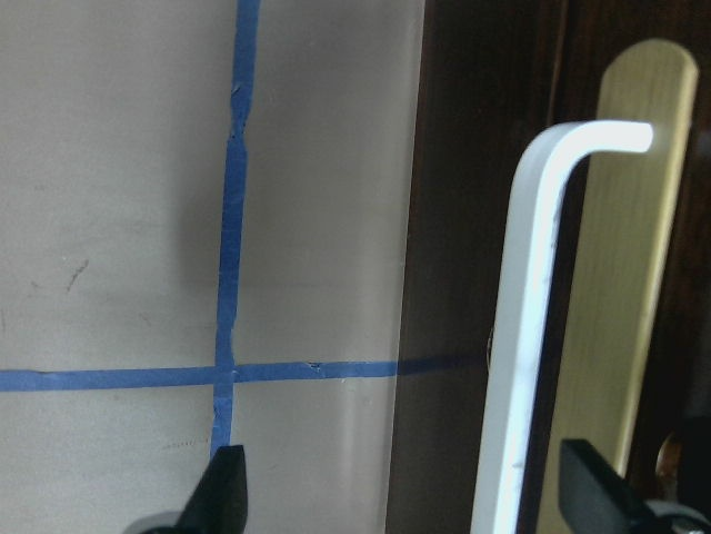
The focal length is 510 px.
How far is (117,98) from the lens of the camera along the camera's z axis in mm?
235

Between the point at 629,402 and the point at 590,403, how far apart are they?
0.014 meters

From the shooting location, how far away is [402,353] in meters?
0.301

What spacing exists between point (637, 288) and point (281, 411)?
0.696ft

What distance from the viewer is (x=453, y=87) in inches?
9.12

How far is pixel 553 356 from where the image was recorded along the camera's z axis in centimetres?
16.0

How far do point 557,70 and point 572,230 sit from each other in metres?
0.054

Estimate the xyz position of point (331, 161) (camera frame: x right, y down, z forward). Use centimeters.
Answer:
(-1.5, -5.5, 27.1)

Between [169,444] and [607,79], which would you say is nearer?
[607,79]

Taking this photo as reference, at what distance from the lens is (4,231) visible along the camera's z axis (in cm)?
23.3

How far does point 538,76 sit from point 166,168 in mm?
171

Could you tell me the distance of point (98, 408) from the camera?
261 millimetres

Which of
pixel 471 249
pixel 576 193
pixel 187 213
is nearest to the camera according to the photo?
pixel 576 193

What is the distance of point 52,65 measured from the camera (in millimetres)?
225

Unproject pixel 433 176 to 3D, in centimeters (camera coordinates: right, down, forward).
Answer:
(3.7, -4.5, 25.6)

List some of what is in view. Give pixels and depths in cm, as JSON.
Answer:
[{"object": "white handle", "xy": [533, 335], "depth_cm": 13.8}, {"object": "brass plate", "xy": [628, 279], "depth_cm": 13.5}]

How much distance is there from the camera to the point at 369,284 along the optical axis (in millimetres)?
292

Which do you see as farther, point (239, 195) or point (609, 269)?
point (239, 195)
